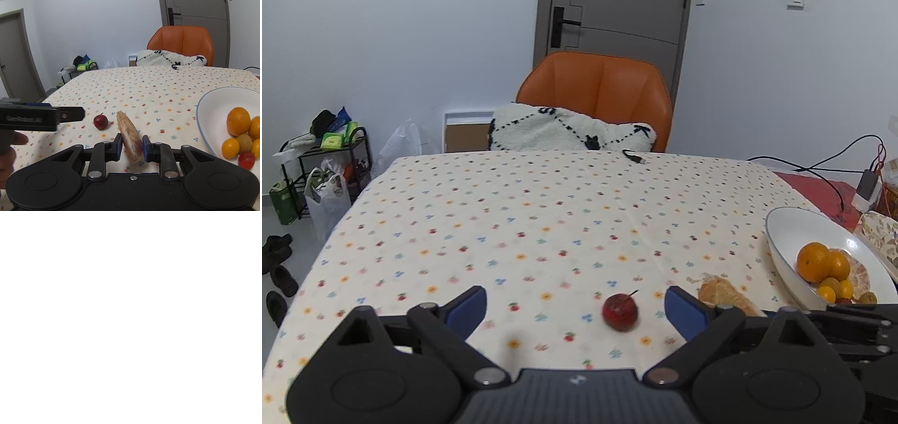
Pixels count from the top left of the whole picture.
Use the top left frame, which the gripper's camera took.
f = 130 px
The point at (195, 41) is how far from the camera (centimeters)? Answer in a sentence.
From the lens, the point at (195, 41) is about 69.9 cm away.
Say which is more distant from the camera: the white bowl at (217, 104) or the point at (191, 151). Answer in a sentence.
Comparing how far the white bowl at (217, 104) and the point at (191, 151) are from the camera, the farther is the white bowl at (217, 104).
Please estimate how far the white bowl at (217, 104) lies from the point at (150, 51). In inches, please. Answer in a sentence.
Going straight from the white bowl at (217, 104) to the point at (150, 51) covers 28.5 in.
